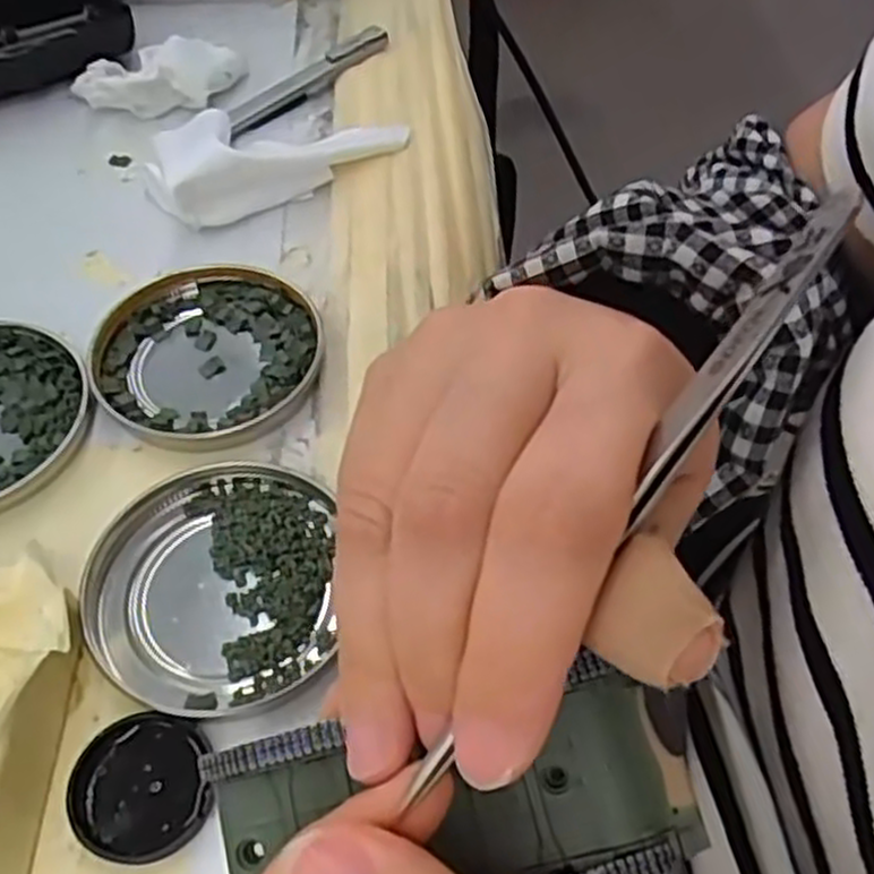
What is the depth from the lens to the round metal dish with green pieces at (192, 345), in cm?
31.1
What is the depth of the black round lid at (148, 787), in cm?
22.5
